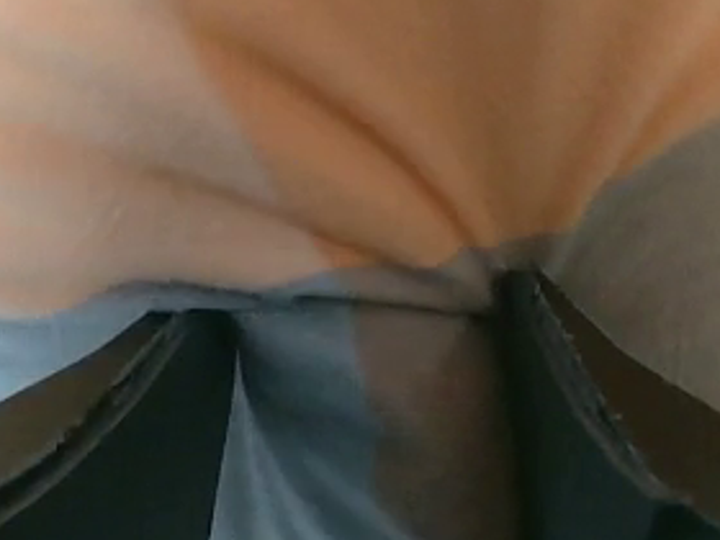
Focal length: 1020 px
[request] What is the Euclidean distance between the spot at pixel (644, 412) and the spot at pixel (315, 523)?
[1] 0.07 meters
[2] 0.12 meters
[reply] [1] 0.07 meters
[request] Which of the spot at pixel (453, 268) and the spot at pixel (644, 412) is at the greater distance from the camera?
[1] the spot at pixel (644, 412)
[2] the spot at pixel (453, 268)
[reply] [2] the spot at pixel (453, 268)
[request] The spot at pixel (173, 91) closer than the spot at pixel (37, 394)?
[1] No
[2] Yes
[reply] [1] No
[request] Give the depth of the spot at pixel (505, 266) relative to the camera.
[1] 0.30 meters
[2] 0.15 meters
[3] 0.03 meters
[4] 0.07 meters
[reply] [2] 0.15 meters
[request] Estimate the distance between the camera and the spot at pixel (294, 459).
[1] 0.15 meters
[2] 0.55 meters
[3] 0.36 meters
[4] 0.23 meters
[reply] [1] 0.15 meters
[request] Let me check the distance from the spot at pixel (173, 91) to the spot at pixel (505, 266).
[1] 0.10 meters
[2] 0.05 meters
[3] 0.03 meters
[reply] [2] 0.05 meters
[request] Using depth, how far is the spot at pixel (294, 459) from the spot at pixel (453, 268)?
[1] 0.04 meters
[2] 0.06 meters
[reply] [1] 0.04 meters
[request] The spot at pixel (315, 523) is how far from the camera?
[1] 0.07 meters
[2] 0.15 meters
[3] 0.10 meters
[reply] [2] 0.15 meters
